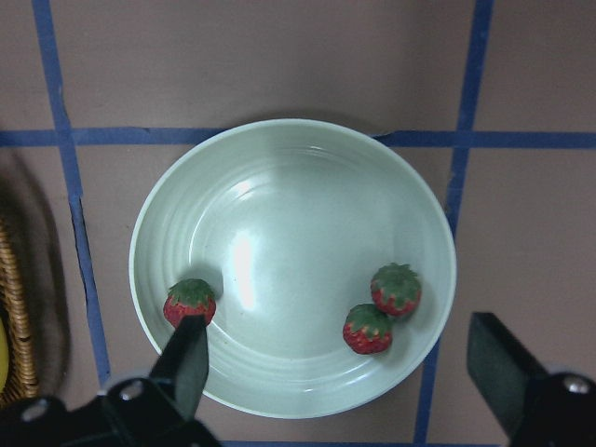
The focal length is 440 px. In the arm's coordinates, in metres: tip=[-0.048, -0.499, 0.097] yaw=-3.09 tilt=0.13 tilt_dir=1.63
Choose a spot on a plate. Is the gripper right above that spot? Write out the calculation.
Plate: at (284, 211)
Going straight down, the gripper lands at: (327, 224)
Gap right in the picture ~ -0.027 m
Gap up in the picture ~ 0.009 m
Picture right, in the arm's axes = (cos(yaw), sin(yaw)) = (cos(-3.09), sin(-3.09)) = (-0.999, -0.052)
Picture up, in the arm's axes = (-sin(yaw), cos(yaw)) = (0.052, -0.999)
Move = gap right * picture right + gap up * picture up = -0.027 * (-0.999, -0.052) + 0.009 * (0.052, -0.999) = (0.027, -0.008) m
Goal = tip + move = (-0.048, -0.499) + (0.027, -0.008) = (-0.021, -0.507) m
Length of the move = sqrt(0.027**2 + (-0.008)**2) = 0.028 m
Lined up (within 0.02 m)? 0.028 >= 0.02, so no
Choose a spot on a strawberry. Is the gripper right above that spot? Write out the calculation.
Strawberry: at (367, 326)
Going straight down, the gripper lands at: (327, 224)
Gap right in the picture ~ 0.023 m
Gap up in the picture ~ -0.059 m
Picture right, in the arm's axes = (cos(yaw), sin(yaw)) = (cos(-3.09), sin(-3.09)) = (-0.999, -0.052)
Picture up, in the arm's axes = (-sin(yaw), cos(yaw)) = (0.052, -0.999)
Move = gap right * picture right + gap up * picture up = 0.023 * (-0.999, -0.052) + (-0.059) * (0.052, -0.999) = (-0.026, 0.058) m
Goal = tip + move = (-0.048, -0.499) + (-0.026, 0.058) = (-0.074, -0.441) m
Length of the move = sqrt((-0.026)**2 + 0.058**2) = 0.064 m
Lined up (within 0.02 m)? 0.064 >= 0.02, so no
